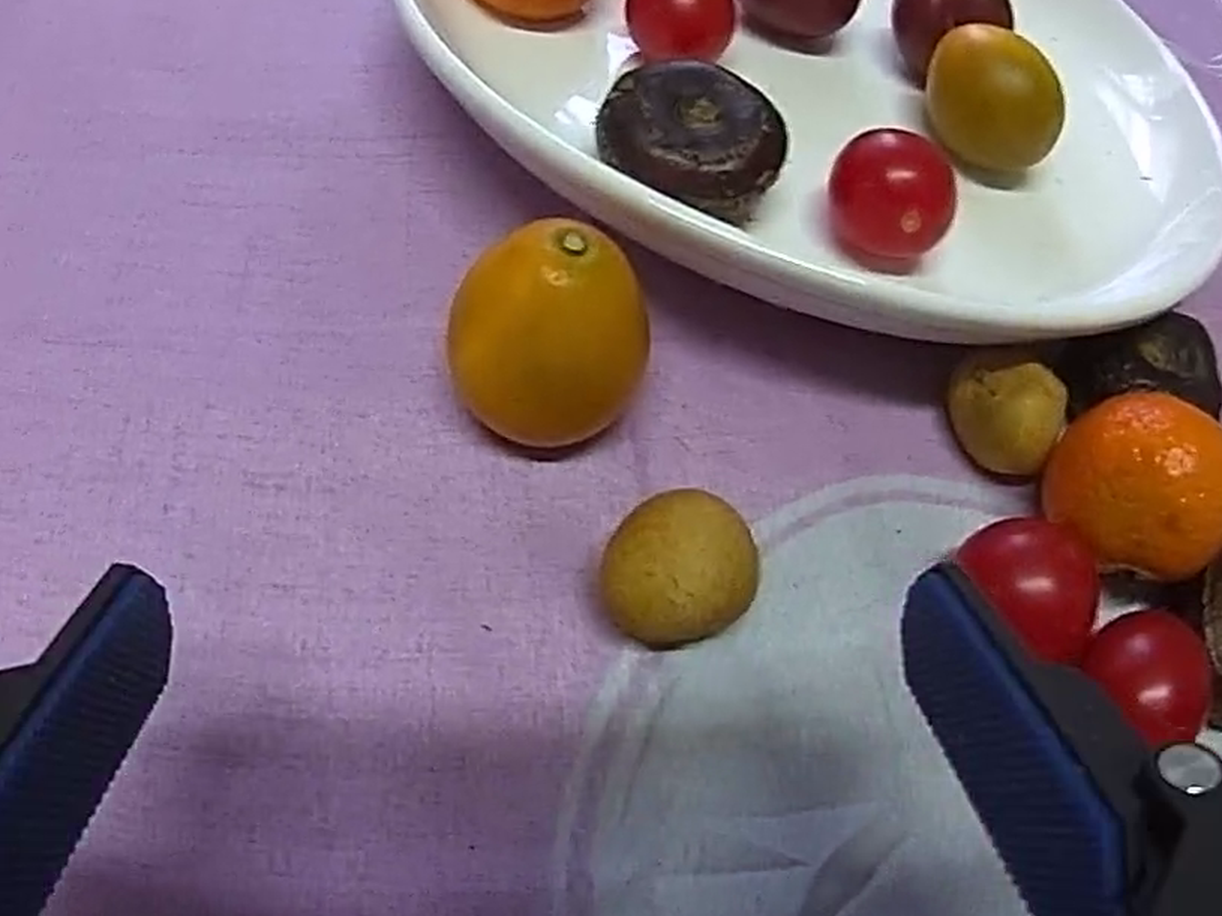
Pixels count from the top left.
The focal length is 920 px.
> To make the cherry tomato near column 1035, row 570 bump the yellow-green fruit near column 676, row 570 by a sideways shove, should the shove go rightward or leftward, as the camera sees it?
leftward
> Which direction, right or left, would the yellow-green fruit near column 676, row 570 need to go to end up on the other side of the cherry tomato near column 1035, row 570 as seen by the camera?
right
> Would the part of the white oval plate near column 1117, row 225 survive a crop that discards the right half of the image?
no
